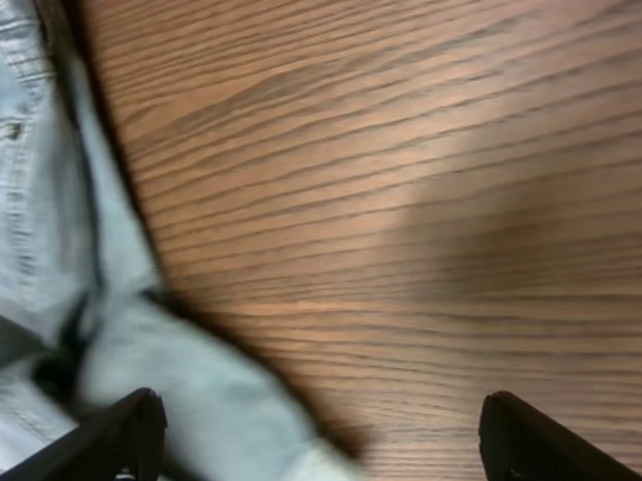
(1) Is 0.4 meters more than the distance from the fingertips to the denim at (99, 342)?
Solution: yes
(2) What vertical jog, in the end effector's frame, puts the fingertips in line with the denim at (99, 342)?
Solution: down 0.113 meters
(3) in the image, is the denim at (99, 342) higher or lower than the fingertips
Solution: higher
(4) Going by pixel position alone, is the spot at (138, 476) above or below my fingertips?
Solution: below
